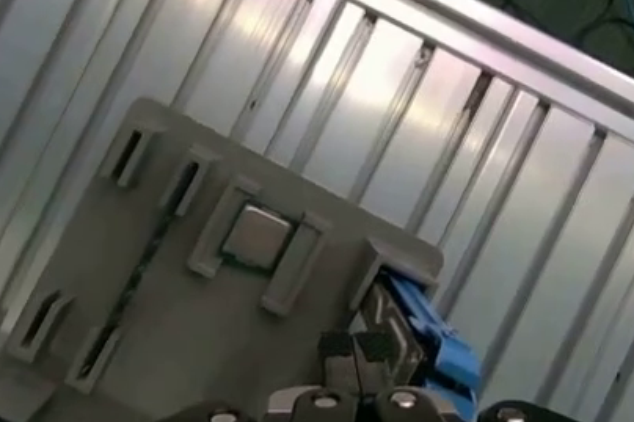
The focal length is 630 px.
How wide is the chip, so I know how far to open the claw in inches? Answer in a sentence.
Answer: To fit around the chip, the fingers should spread 1.2 inches.
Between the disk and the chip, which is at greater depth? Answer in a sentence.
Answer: Of the disk and the chip, the one with the larger depth is the chip.
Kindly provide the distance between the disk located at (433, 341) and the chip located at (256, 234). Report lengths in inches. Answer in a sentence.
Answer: A straight line from the disk to the chip would be 5.9 inches long.
